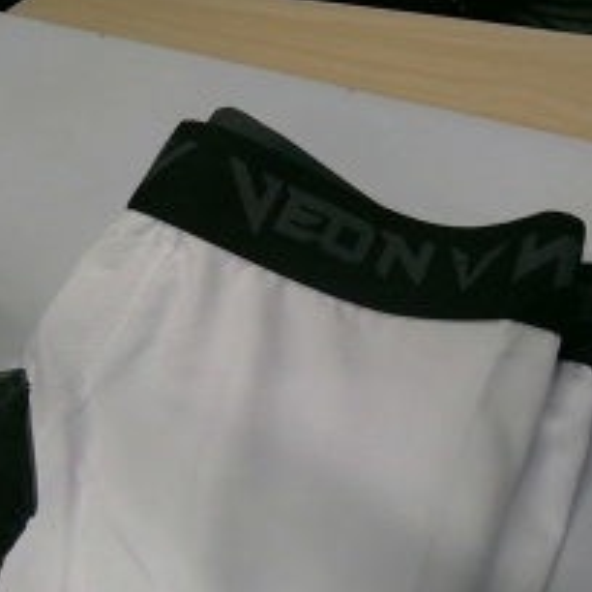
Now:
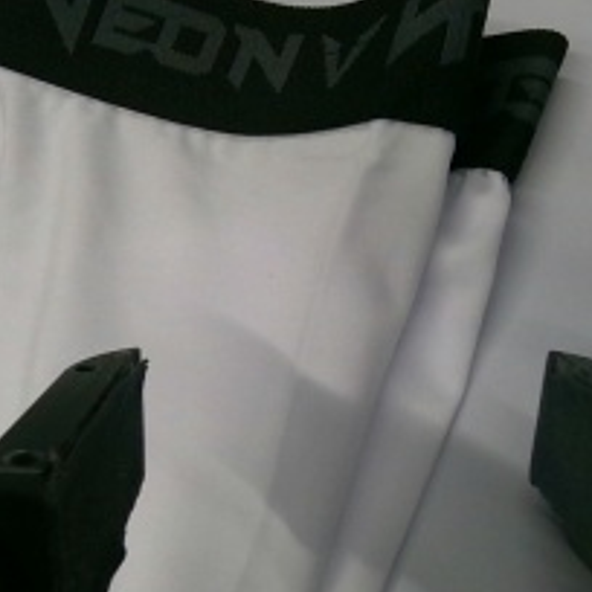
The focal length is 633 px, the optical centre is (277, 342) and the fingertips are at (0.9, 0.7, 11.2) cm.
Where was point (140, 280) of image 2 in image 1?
[295, 416]
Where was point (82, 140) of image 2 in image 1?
[255, 300]
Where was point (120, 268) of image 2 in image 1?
[278, 404]
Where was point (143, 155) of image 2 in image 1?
[305, 317]
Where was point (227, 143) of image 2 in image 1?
[373, 317]
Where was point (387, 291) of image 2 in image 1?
[509, 450]
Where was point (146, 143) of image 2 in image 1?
[308, 309]
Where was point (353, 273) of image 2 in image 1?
[484, 433]
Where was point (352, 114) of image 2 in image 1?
[484, 312]
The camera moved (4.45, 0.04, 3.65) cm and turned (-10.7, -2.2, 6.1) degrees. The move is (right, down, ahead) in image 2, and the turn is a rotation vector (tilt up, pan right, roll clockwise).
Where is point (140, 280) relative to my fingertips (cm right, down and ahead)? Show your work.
Same point in image 1: (295, 416)
Lens distortion: small
Without the rotation = (295, 416) rotated by (10.7, 2.2, -6.1) degrees = (321, 294)
Parallax in x = 321 - 140 = 181 px
Pixels from centre = 321 - 277 = 44 px
Depth = (focal length * move right - pixels from centre * move ahead) / parallax = (633 * 4.45 - 44 * 3.65) / 181 = (2816.85 - 160.6) / 181 = 2656.25 / 181 = 14.7 cm
Right of the camera = (x - centre x) * depth / focal length = (140 - 277) * 14.7 / 633 = -3.2 cm
Down from the camera = (y - centre y) * depth / focal length = (280 - 342) * 14.7 / 633 = -1.4 cm
From the fingertips = (right, down, depth) - fingertips = (-3.2, -1.4, 14.7) - (0.9, 0.7, 11.2) = (-4.1, -2.1, 3.5) cm
Would the fingertips close on that exact spot? no
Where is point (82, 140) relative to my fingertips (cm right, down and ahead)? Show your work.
Same point in image 1: (255, 300)
Lens distortion: small
Without the rotation = (255, 300) rotated by (10.7, 2.2, -6.1) degrees = (268, 180)
Parallax in x = 268 - 82 = 186 px
Pixels from centre = 268 - 277 = -9 px
Depth = (focal length * move right - pixels from centre * move ahead) / parallax = (633 * 4.45 - (-9) * 3.65) / 186 = (2816.85 - (-32.85)) / 186 = 2849.7 / 186 = 15.3 cm
Right of the camera = (x - centre x) * depth / focal length = (82 - 277) * 15.3 / 633 = -4.7 cm
Down from the camera = (y - centre y) * depth / focal length = (140 - 342) * 15.3 / 633 = -4.9 cm
From the fingertips = (right, down, depth) - fingertips = (-4.7, -4.9, 15.3) - (0.9, 0.7, 11.2) = (-5.6, -5.6, 4.1) cm
Would the fingertips close on that exact spot? no
